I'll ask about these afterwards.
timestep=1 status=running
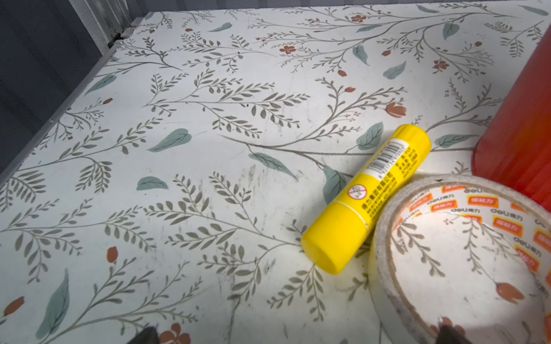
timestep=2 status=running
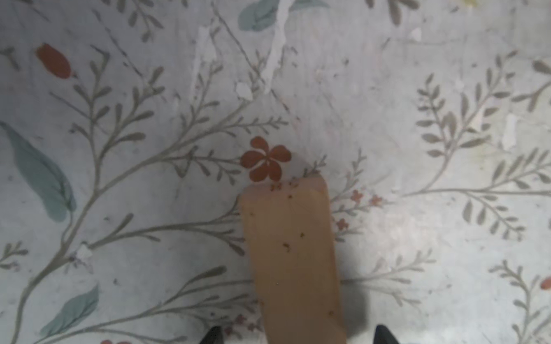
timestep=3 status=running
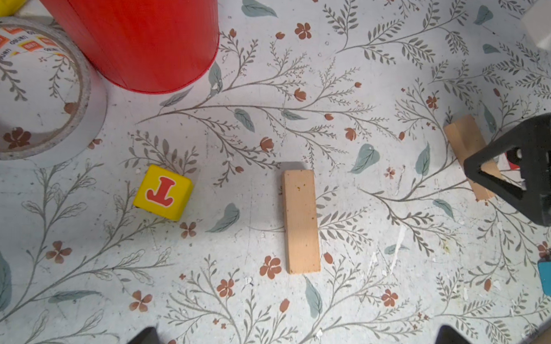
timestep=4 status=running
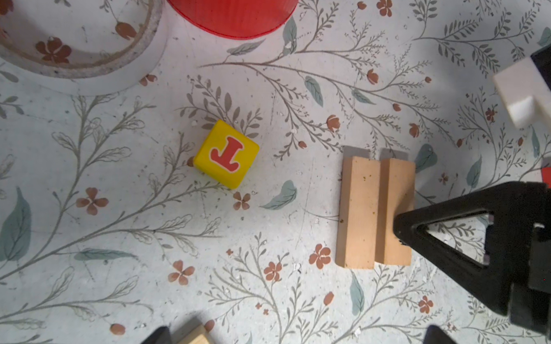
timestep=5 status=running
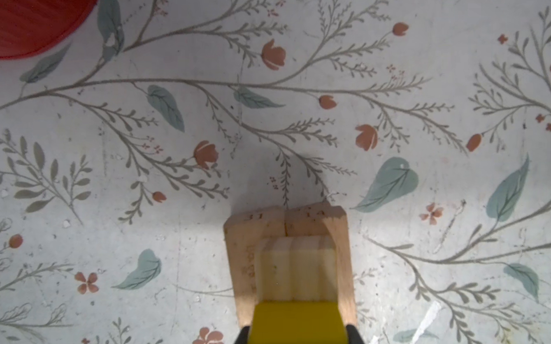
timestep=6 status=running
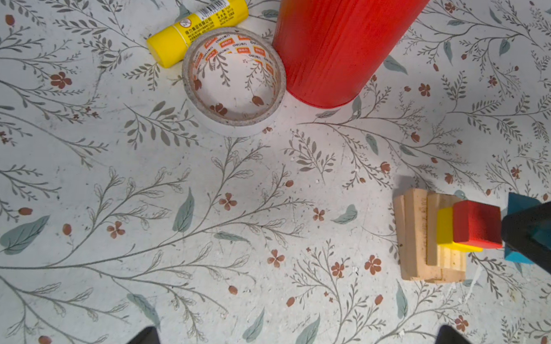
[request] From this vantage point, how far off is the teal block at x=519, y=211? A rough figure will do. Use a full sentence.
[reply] Measured from the camera, the teal block at x=519, y=211 is 0.16 m away.
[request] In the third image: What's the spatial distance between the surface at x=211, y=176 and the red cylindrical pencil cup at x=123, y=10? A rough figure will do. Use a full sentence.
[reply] The segment joining the surface at x=211, y=176 and the red cylindrical pencil cup at x=123, y=10 has a length of 0.11 m.
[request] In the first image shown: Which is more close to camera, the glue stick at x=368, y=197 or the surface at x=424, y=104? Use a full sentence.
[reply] Of the two, the glue stick at x=368, y=197 and the surface at x=424, y=104, the one nearest the camera is the glue stick at x=368, y=197.
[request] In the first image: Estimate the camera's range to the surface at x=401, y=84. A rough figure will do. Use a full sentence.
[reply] From the lens, the surface at x=401, y=84 is about 0.23 m away.
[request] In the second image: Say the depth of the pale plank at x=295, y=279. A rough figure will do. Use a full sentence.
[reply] The range from the camera to the pale plank at x=295, y=279 is 0.08 m.
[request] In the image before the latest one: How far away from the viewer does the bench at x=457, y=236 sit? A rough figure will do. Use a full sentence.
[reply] The image puts the bench at x=457, y=236 at a depth of 0.13 m.
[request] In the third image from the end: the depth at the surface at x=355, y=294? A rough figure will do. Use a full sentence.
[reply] The camera sees the surface at x=355, y=294 at a depth of 0.20 m.
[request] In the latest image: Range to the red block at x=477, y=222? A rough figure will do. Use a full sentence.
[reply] The red block at x=477, y=222 has a depth from the camera of 0.19 m.
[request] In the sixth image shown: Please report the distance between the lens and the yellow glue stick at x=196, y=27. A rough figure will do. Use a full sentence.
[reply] The estimated depth of the yellow glue stick at x=196, y=27 from the camera is 0.26 m.
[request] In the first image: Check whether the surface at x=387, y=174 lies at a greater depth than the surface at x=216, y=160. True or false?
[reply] false
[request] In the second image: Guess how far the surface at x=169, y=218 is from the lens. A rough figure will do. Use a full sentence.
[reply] The surface at x=169, y=218 lies at roughly 0.09 m from the camera.
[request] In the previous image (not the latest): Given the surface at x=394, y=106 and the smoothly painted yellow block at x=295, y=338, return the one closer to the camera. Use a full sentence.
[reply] In the comparison between the surface at x=394, y=106 and the smoothly painted yellow block at x=295, y=338, the closer to the camera is the smoothly painted yellow block at x=295, y=338.
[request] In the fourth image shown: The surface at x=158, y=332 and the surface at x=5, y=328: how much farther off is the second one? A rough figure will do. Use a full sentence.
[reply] The surface at x=5, y=328 is more remote from the camera than the surface at x=158, y=332 by 0.06 m.
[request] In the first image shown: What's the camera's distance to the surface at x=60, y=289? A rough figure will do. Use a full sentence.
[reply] The z-distance from the camera to the surface at x=60, y=289 is 0.16 m.
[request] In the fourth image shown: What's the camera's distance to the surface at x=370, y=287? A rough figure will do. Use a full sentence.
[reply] The camera sees the surface at x=370, y=287 at a depth of 0.21 m.
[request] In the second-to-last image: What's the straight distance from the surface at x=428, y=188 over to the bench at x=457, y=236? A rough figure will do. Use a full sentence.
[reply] The distance of the surface at x=428, y=188 from the bench at x=457, y=236 is about 0.03 m.
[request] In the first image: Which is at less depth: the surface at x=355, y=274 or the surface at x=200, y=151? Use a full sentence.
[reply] Between the surface at x=355, y=274 and the surface at x=200, y=151, the one closer to the camera is the surface at x=355, y=274.
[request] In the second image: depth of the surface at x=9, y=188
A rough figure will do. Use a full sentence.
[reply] The surface at x=9, y=188 lies at roughly 0.09 m from the camera.
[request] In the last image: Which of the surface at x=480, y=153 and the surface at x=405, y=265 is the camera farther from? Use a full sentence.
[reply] Depth comparison of the surface at x=480, y=153 and the surface at x=405, y=265: the farther is the surface at x=480, y=153.
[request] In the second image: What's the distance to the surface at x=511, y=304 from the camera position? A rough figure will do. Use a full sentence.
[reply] The distance from the camera to the surface at x=511, y=304 is 0.10 m.
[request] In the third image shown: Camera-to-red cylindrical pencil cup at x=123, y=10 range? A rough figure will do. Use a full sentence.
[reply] The estimated depth of the red cylindrical pencil cup at x=123, y=10 from the camera is 0.15 m.
